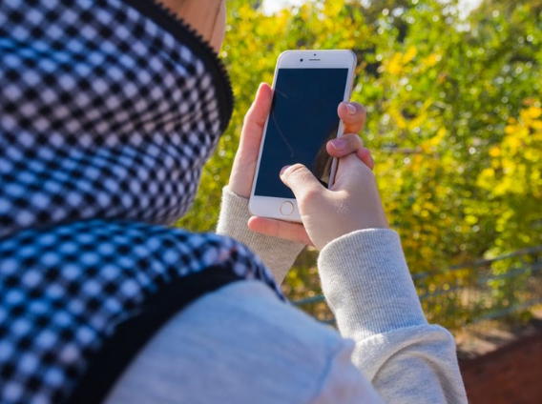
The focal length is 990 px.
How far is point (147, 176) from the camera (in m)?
0.504
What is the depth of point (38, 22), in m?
0.493
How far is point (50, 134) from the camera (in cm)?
48.7
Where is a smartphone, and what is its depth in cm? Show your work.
Position in the image: (301, 126)
Edge pixels: (268, 215), (327, 51)
Size in the image = sqrt((327 - 268)^2 + (215 - 51)^2) = 174 px
Real size ≈ 14.2 cm
Depth = focal length * real size / size in the image = 990 * 14.2 / 174 = 80.8 cm
